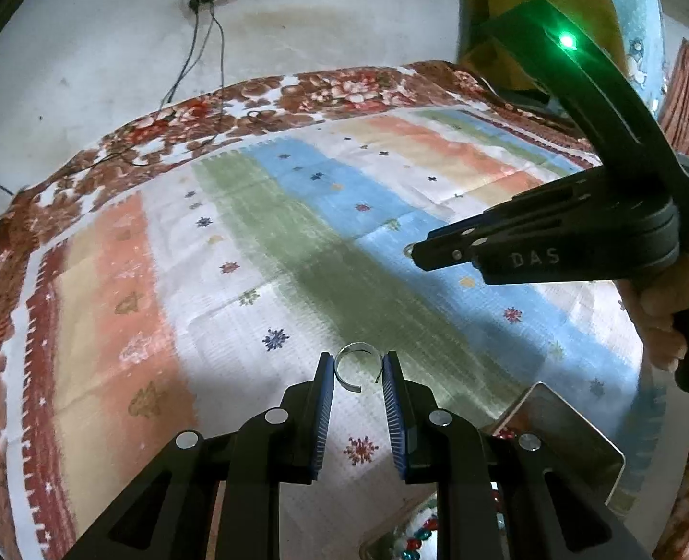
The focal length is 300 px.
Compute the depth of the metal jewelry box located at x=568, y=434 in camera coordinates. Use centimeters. 12.5 centimeters, roughly.
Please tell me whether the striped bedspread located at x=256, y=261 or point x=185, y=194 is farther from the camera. Farther: point x=185, y=194
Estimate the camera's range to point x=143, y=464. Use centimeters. 15.7 centimeters or so.
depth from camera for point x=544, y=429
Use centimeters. Roughly 14.2 centimeters from the viewpoint.
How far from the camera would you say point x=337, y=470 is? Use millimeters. 169 millimeters from the camera.
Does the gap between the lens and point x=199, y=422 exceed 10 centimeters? yep
